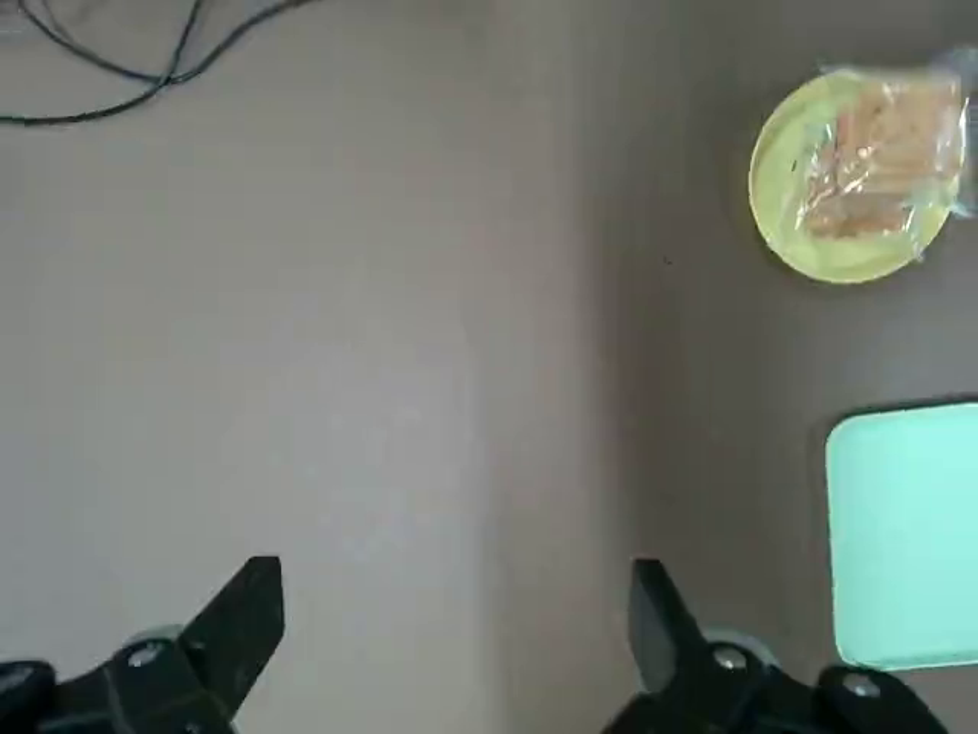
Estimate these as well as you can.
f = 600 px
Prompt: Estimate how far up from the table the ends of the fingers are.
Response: 16.9 in

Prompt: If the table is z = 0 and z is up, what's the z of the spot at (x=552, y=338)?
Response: 0.0 in

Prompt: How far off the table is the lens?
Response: 22.7 in

